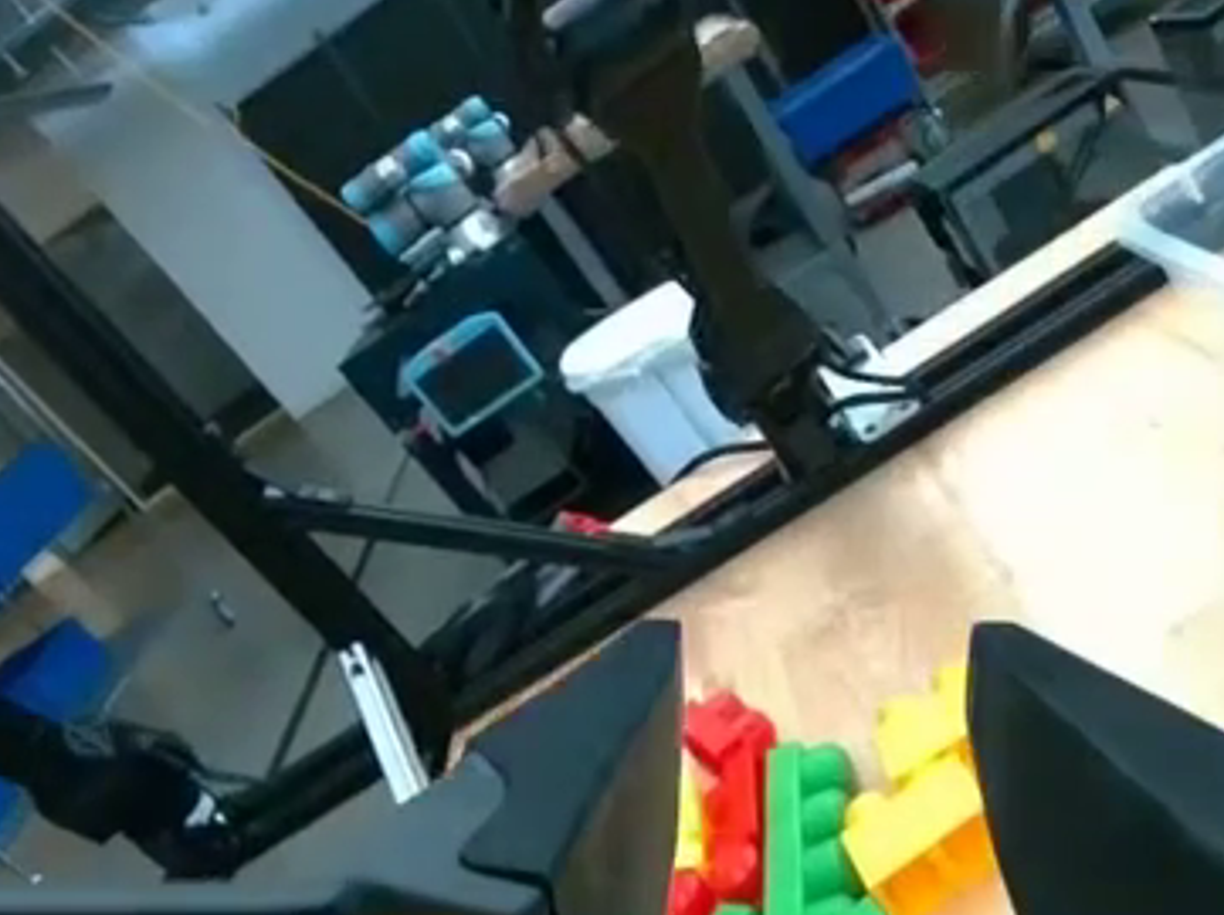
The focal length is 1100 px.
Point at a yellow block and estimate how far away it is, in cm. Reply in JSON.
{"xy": [913, 838], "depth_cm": 47.2}
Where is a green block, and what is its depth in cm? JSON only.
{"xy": [808, 770], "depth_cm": 54.7}
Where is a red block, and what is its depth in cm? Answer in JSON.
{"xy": [723, 730], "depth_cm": 61.5}
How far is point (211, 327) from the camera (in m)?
5.385
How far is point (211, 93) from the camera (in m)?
4.956
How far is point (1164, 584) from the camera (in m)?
0.556
